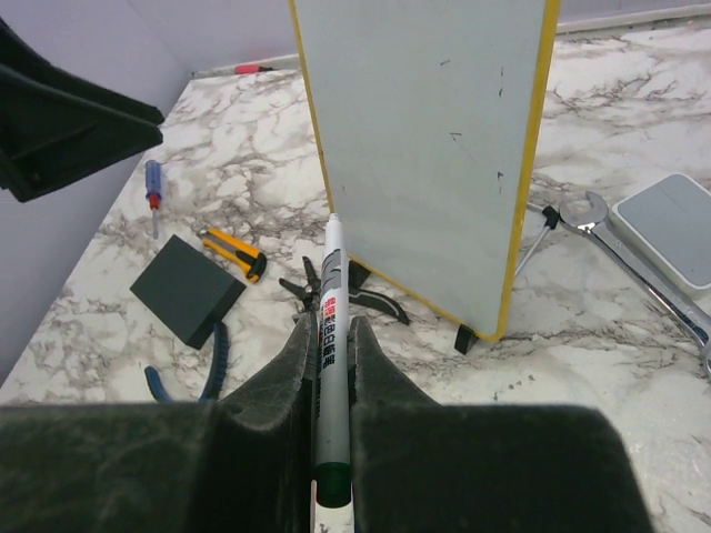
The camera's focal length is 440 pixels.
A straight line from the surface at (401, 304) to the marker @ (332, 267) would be 11.8 in long.
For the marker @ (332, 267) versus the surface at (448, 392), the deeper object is the surface at (448, 392).
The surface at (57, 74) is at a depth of 12.0 in.
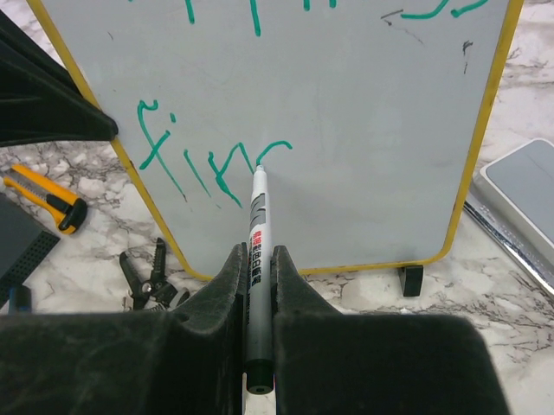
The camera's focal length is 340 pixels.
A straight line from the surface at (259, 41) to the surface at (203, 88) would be 1.5 in long.
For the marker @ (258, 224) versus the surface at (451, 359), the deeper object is the marker @ (258, 224).
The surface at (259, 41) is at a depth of 6.0 in.
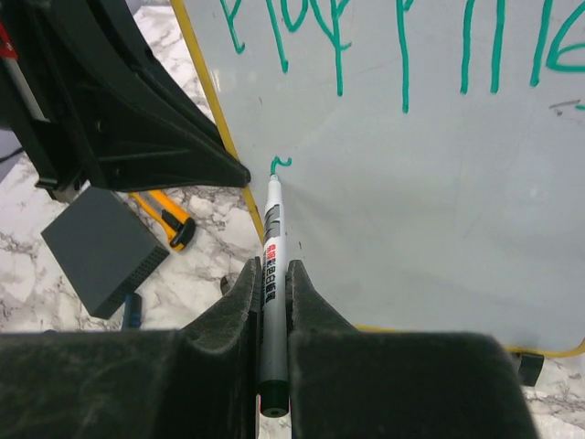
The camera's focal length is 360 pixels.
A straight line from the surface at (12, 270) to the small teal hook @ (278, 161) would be 18.5 in long.
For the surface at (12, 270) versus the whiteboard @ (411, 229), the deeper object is the surface at (12, 270).
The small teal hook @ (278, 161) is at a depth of 7.6 in.
